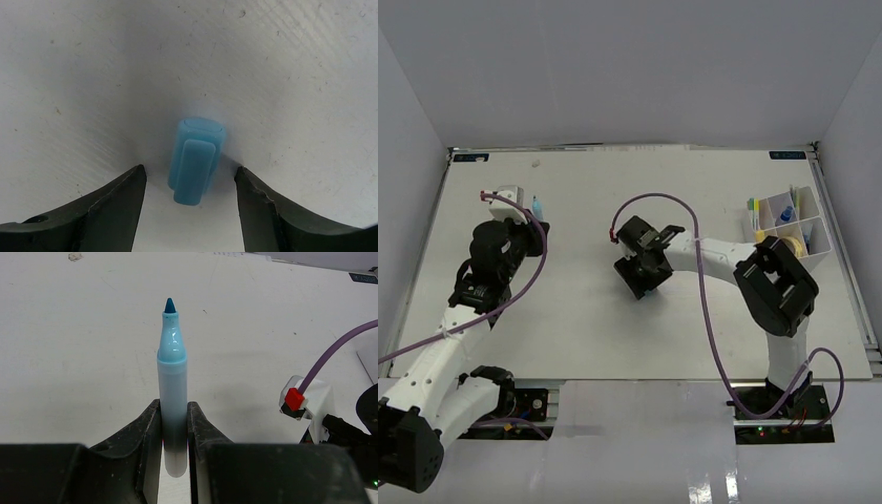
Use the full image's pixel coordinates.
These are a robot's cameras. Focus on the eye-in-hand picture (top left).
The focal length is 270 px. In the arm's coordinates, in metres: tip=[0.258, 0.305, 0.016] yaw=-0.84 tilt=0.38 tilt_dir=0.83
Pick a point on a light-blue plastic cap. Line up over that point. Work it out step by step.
Light-blue plastic cap: at (197, 153)
Where the gripper would land: (190, 172)
Offset right in the image: about 0.005 m
Offset up in the image: about 0.022 m
Image right, in the arm's axes = (cos(yaw), sin(yaw)) = (cos(-0.84), sin(-0.84)) = (0.667, -0.745)
Image up, in the arm's axes = (-sin(yaw), cos(yaw)) = (0.745, 0.667)
Move = offset right * image right + offset up * image up = 0.005 * (0.667, -0.745) + 0.022 * (0.745, 0.667) = (0.020, 0.011) m
Target = tip + move = (0.258, 0.305) + (0.020, 0.011) = (0.278, 0.316) m
Distance to move = sqrt(0.020^2 + 0.011^2) = 0.023 m
Already lined up (within 0.02 m)? 0.023 >= 0.02, so no
